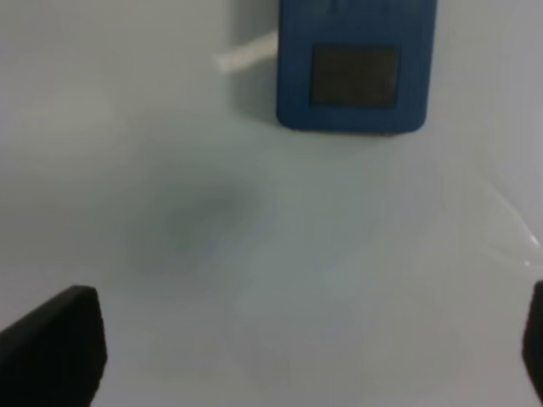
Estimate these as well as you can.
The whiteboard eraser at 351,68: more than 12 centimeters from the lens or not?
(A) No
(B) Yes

B

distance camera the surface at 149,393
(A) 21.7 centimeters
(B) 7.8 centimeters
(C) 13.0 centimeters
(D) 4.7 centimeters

A

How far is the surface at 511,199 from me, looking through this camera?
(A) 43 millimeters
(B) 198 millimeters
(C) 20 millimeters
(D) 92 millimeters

B

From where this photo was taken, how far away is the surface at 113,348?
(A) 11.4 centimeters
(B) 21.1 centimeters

B

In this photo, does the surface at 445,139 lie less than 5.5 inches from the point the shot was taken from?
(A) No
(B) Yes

A

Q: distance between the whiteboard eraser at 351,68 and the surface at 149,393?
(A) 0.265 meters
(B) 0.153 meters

B

